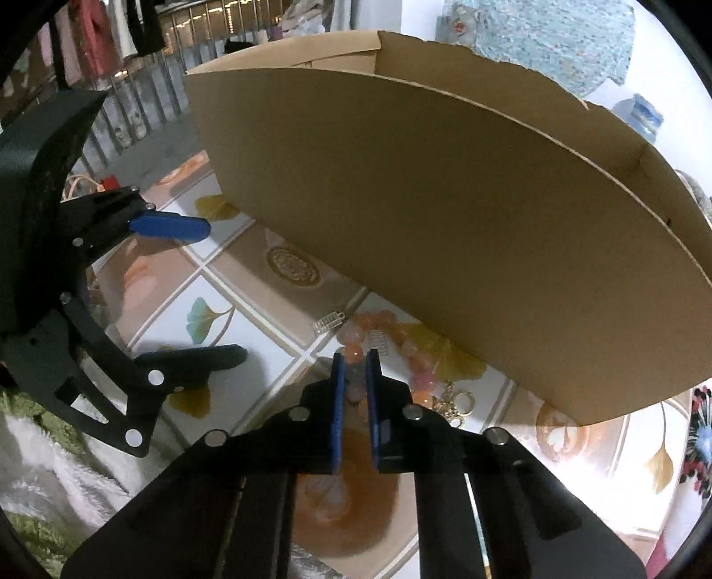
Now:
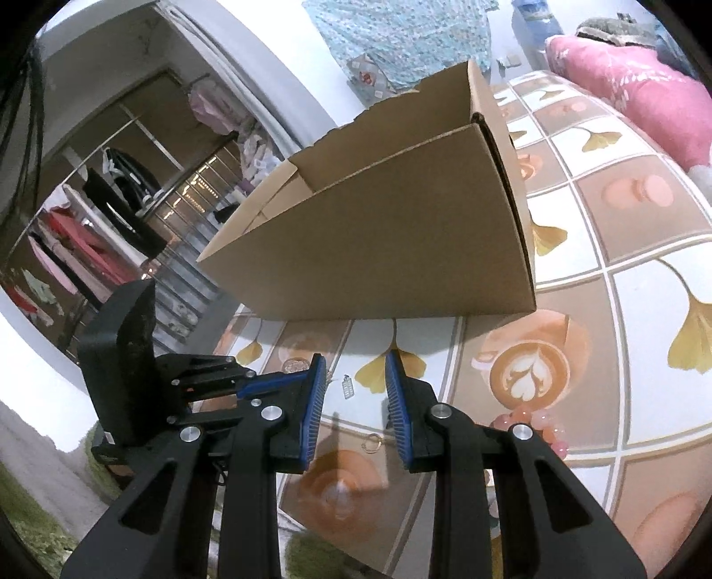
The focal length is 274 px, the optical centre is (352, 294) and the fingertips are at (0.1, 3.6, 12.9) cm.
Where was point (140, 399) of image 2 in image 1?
[29, 266]
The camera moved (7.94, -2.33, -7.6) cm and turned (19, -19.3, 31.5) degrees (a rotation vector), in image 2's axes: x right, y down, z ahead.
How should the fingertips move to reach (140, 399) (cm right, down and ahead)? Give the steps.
Match in image 1: (29, 266)
Lens distortion: too large to triangulate
Depth by eye ≈ 11.3 cm
Right of the camera ≈ -12.2 cm
Down from the camera ≈ 6.0 cm
Offset = (right, down, depth) - fingertips = (-12.2, 6.0, 11.3) - (0.1, 3.6, 12.9) = (-12.3, 2.4, -1.6) cm
Would the fingertips close on that exact spot? no
